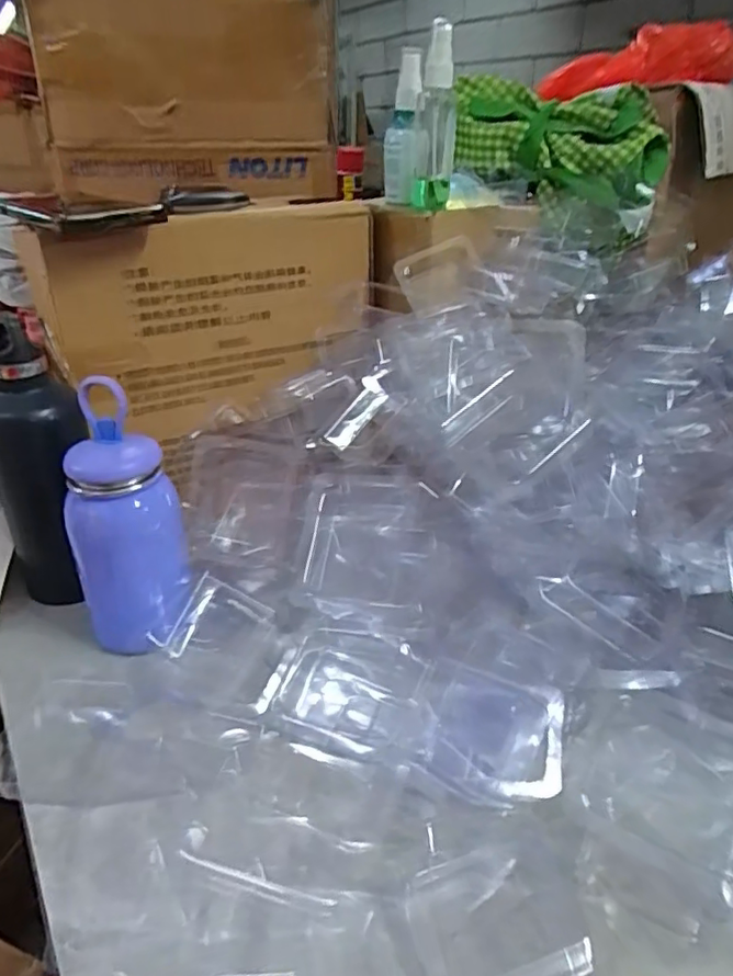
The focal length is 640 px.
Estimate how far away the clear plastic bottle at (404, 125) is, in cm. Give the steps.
Edges: (408, 47), (394, 204)
Actual size ≈ 14.3 cm
Size in the image = √((408 - 394)² + (204 - 47)²) = 158 px
Distance from the camera = focal length × actual size / size in the image = 640 × 14.3 / 158 = 57.9 cm
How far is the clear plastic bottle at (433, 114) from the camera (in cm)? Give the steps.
Edges: (441, 16), (431, 211)
Actual size ≈ 16.5 cm
Size in the image = √((441 - 431)² + (211 - 16)²) = 195 px
Distance from the camera = focal length × actual size / size in the image = 640 × 16.5 / 195 = 54.2 cm
